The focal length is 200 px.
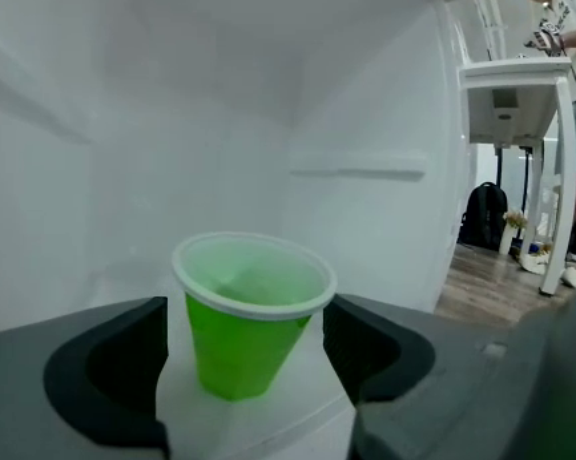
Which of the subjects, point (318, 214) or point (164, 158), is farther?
point (318, 214)

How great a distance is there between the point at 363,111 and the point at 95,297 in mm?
293

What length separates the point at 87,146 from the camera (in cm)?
9.8

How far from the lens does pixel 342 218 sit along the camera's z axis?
18.2 centimetres

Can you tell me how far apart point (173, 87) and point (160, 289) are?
189 mm

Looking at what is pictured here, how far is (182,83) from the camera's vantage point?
0.416 ft

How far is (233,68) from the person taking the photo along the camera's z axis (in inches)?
5.82

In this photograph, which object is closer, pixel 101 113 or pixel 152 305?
pixel 152 305

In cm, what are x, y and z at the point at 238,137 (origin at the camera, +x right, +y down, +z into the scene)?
(-4.6, -8.9, 17.5)

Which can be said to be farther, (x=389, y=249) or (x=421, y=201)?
(x=389, y=249)

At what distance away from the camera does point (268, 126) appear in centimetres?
18.9

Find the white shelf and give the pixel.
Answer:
(225, 439)

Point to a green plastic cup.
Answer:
(241, 348)

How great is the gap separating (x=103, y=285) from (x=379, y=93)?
293 mm

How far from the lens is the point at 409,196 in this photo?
140mm

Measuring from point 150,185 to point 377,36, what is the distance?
0.239m

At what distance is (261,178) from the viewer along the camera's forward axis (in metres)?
0.203

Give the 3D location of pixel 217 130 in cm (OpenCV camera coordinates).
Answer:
(-6.3, -9.0, 16.0)

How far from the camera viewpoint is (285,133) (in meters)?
0.203
